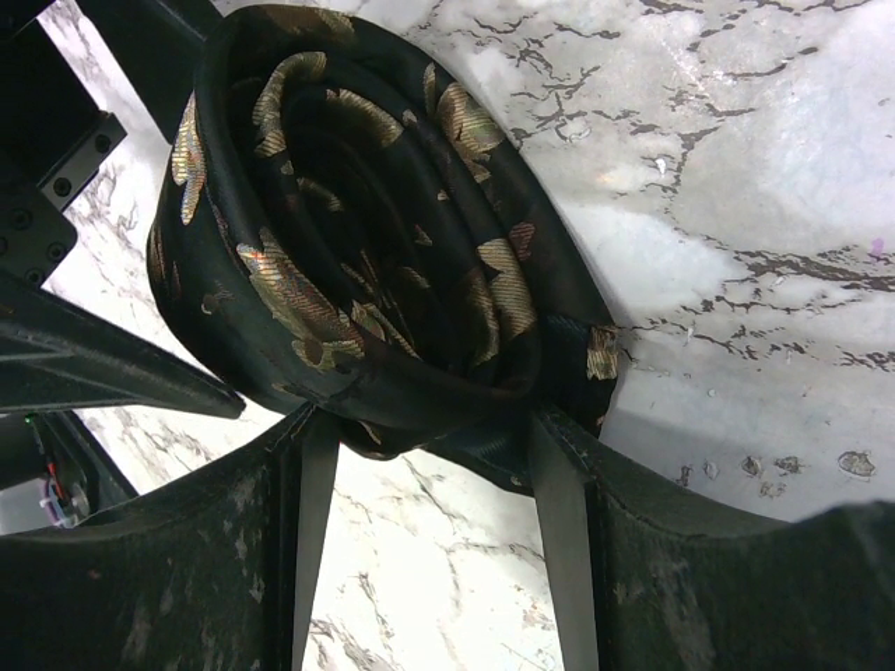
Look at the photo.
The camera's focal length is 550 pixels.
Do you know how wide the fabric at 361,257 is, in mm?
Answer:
104 millimetres
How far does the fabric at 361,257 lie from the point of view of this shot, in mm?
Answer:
Looks like 133 millimetres.
